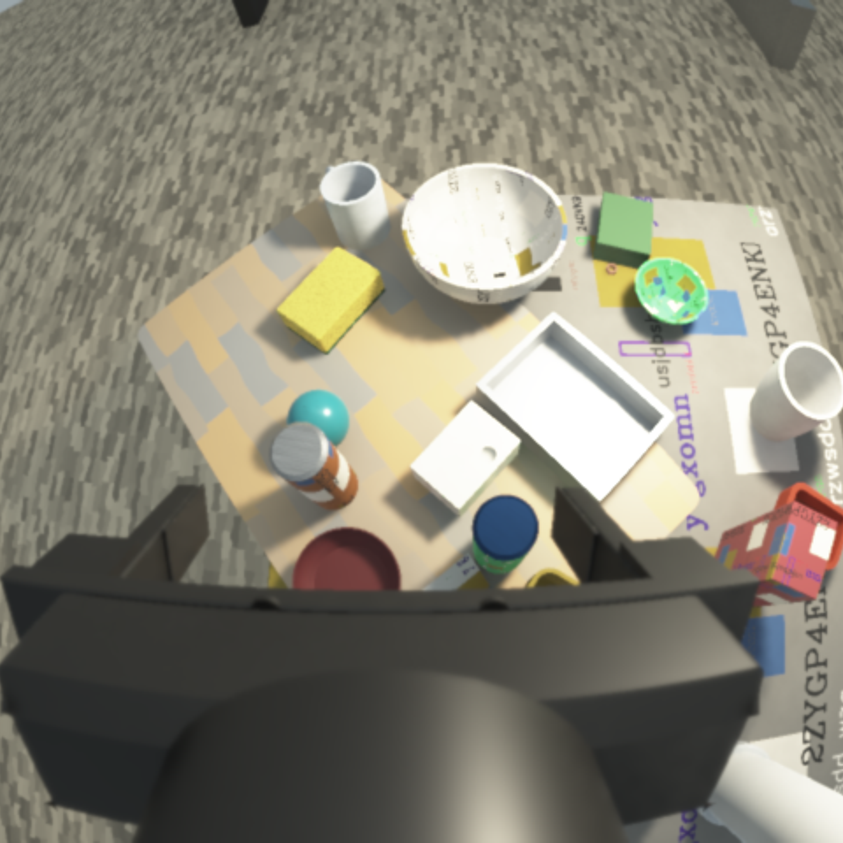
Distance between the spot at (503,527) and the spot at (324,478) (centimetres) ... 16.0
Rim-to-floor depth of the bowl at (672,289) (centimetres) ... 3.8
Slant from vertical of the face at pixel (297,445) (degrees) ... 90
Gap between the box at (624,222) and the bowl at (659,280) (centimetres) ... 1.1
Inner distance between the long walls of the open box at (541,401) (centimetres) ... 10.7
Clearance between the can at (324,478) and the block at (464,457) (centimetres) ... 5.9
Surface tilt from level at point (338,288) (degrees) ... 0
